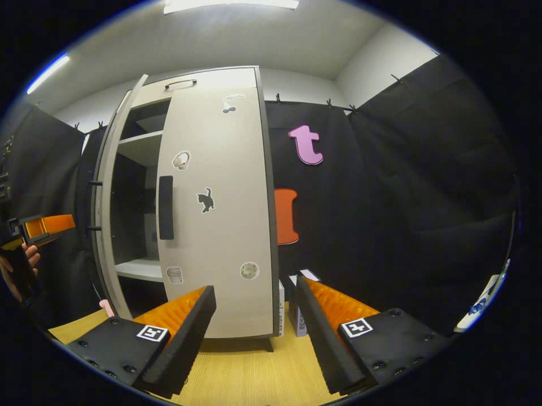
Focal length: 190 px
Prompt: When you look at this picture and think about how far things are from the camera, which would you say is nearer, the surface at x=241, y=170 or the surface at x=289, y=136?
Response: The surface at x=241, y=170

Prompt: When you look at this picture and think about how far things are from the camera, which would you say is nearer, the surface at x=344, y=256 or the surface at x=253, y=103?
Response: The surface at x=253, y=103

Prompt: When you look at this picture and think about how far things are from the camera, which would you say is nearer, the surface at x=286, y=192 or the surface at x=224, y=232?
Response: The surface at x=224, y=232

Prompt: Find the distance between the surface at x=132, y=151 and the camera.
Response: 475 mm

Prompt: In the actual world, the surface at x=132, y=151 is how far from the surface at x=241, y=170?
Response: 437 mm

